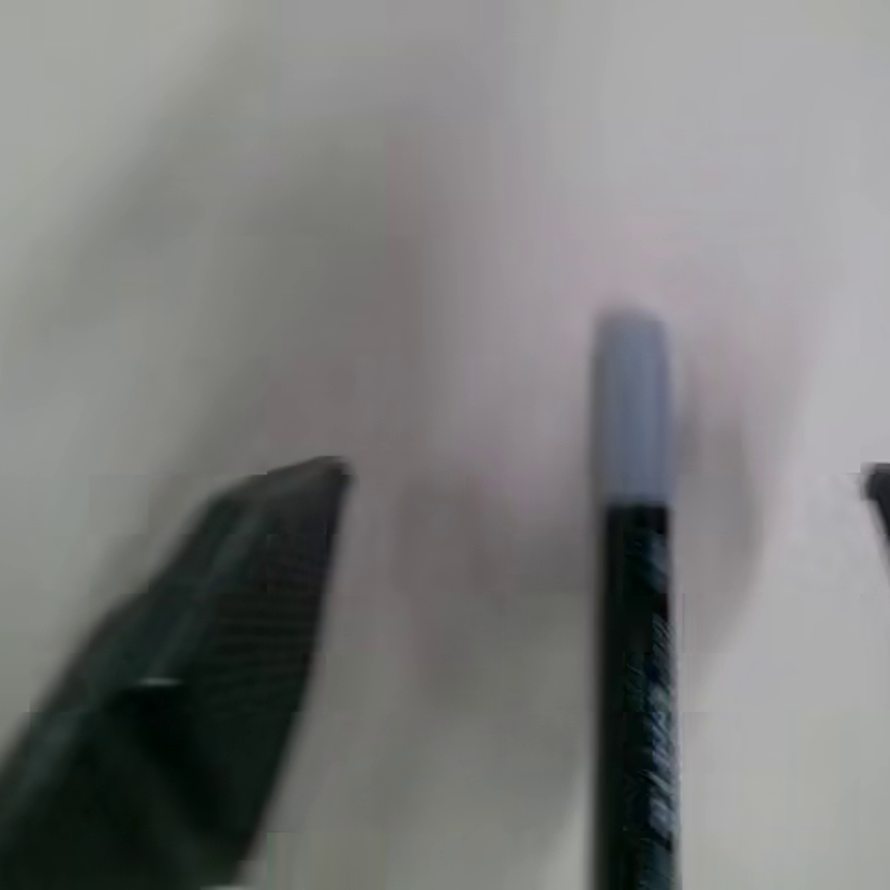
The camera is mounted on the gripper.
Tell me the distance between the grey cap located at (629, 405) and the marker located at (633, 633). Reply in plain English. 38 mm
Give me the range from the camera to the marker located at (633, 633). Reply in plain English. It's about 101 mm away.
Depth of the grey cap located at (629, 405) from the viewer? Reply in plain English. 120 mm or so.
